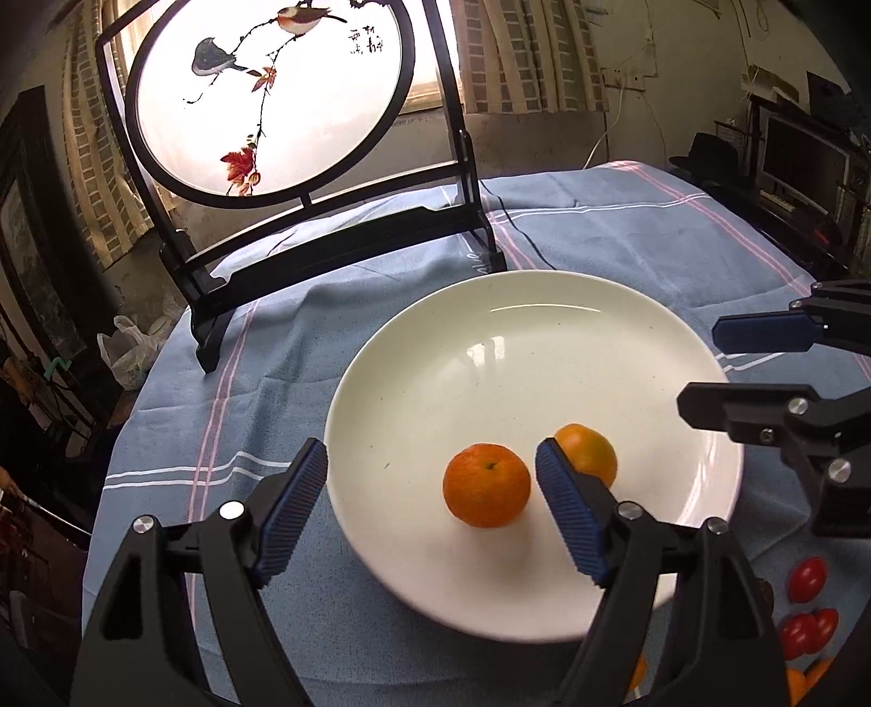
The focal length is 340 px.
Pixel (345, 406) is 2.8 cm above the table.
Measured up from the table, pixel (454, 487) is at 3.6 cm.
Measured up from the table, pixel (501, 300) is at 1.9 cm.
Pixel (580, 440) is 3.5 cm above the table.
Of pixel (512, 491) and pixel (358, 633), pixel (512, 491) is higher.
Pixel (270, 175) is 14.8 cm above the table.
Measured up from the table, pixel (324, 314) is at 0.0 cm.
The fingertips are 6.7 cm off the table.
